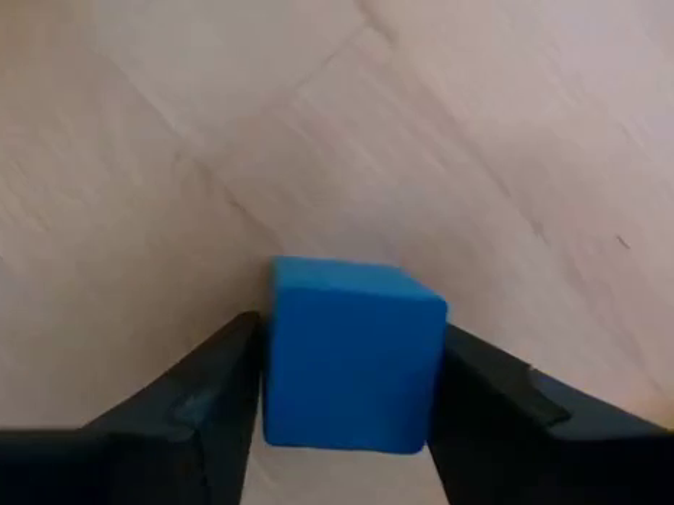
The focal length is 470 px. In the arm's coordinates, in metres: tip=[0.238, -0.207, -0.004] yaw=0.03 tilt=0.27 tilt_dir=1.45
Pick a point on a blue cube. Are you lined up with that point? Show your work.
Blue cube: pixel (349, 355)
Going straight down, the gripper lands at: (327, 340)
Gap right in the picture ≈ 0.000 m
Gap up in the picture ≈ 0.005 m (as if seen from straight overhead; perspective puts the point's pixel below the landing spot)
Picture right, in the arm's axes = (cos(yaw), sin(yaw)) = (cos(0.03), sin(0.03)) = (1.000, 0.030)
Picture up, in the arm's axes = (-sin(yaw), cos(yaw)) = (-0.030, 1.000)
Move = gap right × picture right + gap up × picture up = 0.000 × (1.000, 0.030) + 0.005 × (-0.030, 1.000) = (0.000, 0.005) m
Target = tip + move = (0.238, -0.207) + (0.000, 0.005) = (0.238, -0.202) m
Length of the move = √(0.000² + 0.005²) = 0.005 m
Lined up (within 0.02 m)? 0.005 < 0.02, so yes
